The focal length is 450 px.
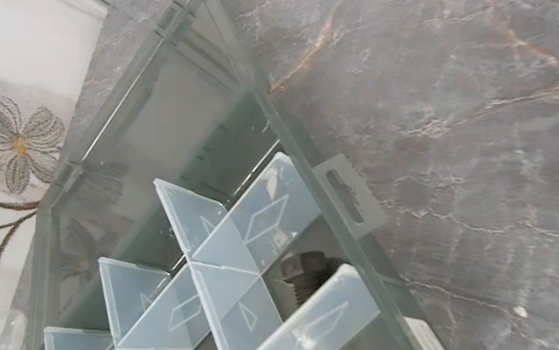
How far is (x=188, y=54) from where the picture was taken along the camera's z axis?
40.0 cm

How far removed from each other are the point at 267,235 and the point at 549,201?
0.137 m

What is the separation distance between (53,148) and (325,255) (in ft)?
1.511

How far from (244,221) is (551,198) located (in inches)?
5.49

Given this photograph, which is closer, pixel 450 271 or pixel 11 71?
pixel 450 271

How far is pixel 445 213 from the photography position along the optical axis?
0.213 meters

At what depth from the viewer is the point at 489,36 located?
225 mm

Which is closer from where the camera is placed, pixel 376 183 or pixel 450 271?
pixel 450 271

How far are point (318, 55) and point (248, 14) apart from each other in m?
0.095

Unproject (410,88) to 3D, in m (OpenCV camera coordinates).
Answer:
(0.072, -0.043, 0.247)

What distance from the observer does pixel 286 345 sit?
194 mm

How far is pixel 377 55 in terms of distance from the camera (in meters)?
0.270

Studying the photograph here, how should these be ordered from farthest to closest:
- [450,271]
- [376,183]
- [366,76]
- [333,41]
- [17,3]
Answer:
1. [17,3]
2. [333,41]
3. [366,76]
4. [376,183]
5. [450,271]

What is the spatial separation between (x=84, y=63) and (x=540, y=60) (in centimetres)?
54.0

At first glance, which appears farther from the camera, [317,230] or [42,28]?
[42,28]

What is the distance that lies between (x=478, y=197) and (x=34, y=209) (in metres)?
0.543

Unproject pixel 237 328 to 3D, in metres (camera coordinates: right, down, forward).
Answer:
(-0.020, 0.070, 0.220)

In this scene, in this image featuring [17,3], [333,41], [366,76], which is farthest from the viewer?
[17,3]

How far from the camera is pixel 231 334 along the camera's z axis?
0.700 ft

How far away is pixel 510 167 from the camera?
0.199 meters

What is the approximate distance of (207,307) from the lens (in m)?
0.216

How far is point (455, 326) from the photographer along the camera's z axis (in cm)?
19.4

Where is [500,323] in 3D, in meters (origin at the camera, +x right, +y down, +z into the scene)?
(0.092, 0.058, 0.182)
